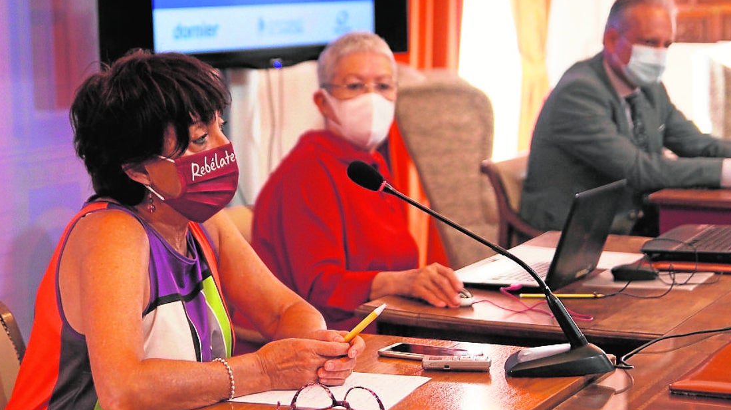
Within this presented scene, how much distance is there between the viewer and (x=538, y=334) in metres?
2.04

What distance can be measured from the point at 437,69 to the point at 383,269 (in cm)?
228

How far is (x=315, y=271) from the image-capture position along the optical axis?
260cm

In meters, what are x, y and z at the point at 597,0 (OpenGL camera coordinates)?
(1.54, 1.35, -6.85)

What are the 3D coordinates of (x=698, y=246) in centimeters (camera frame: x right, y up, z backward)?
(86, -11, -270)

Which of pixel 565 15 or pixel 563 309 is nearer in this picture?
pixel 563 309

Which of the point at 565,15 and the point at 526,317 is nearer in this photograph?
the point at 526,317

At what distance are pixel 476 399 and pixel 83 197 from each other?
1877 mm

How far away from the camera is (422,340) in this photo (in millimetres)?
1924

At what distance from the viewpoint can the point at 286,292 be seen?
209cm

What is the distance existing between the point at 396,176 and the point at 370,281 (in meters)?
2.35

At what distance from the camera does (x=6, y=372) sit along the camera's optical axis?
1.95 m

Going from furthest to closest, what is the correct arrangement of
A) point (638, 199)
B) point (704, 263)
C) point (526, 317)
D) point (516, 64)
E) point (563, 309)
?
point (516, 64) → point (638, 199) → point (704, 263) → point (526, 317) → point (563, 309)

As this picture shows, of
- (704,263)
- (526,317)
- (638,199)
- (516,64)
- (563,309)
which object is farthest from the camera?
(516,64)

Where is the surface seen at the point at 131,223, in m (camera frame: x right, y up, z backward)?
(-0.40, -0.03, -1.75)

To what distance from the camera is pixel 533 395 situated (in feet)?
5.17

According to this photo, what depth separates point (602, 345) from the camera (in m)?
2.02

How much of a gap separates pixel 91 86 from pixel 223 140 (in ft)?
0.82

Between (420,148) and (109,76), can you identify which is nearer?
(109,76)

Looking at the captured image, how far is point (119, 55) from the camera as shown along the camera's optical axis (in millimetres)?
3031

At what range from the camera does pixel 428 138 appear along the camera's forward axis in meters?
4.15

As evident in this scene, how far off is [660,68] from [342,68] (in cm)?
160

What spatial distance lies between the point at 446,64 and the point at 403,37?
0.85 m
